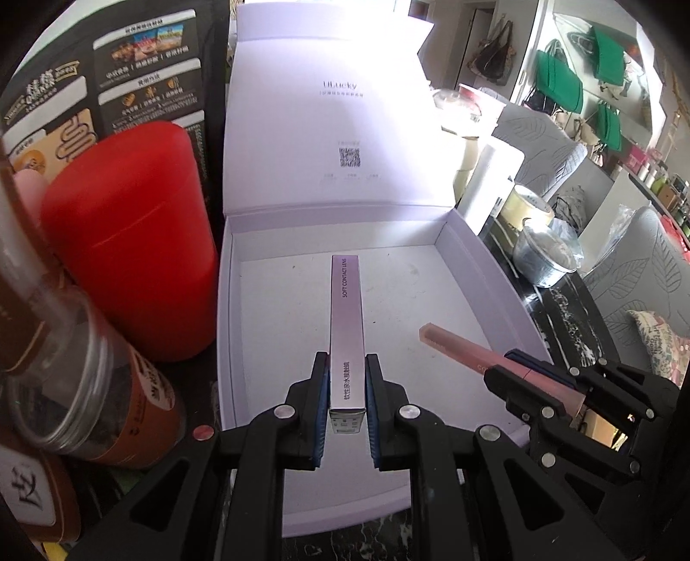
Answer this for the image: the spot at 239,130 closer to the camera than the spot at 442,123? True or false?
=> True.
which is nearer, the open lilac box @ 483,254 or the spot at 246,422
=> The spot at 246,422.
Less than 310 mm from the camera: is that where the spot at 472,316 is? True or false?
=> True.
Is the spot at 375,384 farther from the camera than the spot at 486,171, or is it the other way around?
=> The spot at 486,171.
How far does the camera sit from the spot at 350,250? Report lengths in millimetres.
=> About 264 mm.
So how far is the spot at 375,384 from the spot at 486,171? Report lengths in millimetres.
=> About 268 mm.
